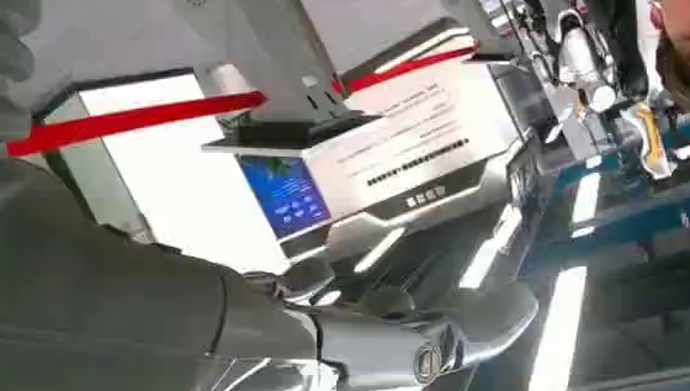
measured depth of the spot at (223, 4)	1.39 m
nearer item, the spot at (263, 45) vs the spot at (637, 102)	the spot at (263, 45)
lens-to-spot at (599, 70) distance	1.81 m
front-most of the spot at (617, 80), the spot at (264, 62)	the spot at (264, 62)
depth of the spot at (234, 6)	1.40 m
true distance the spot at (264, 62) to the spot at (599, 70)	1.19 m
